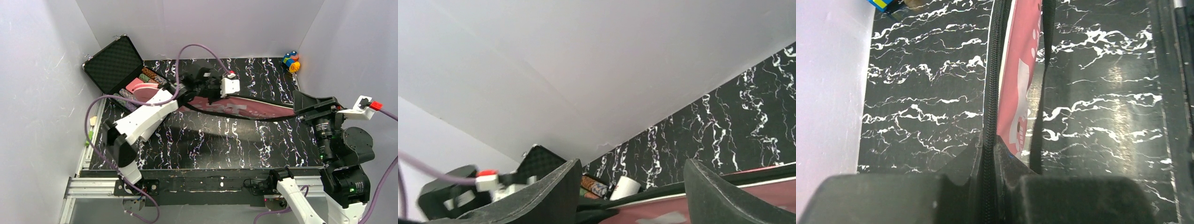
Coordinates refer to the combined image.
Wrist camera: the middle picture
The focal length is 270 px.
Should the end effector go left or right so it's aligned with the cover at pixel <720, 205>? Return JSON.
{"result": "right"}

